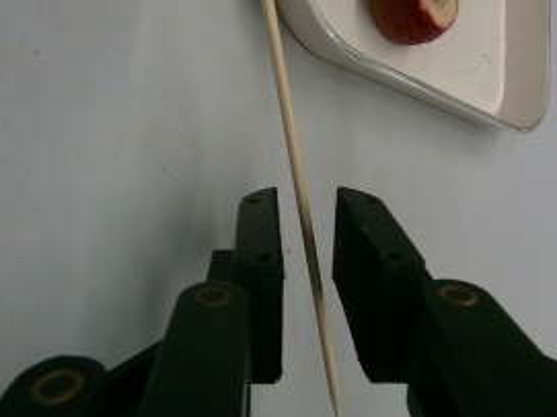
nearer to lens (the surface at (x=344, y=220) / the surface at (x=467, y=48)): surface at (x=344, y=220)
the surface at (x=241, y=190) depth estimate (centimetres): 12.3
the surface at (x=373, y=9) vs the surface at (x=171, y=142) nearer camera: surface at (x=171, y=142)
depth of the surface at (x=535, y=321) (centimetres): 22.3
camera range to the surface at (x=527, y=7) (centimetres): 20.9
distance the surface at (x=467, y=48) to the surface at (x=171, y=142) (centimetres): 14.4
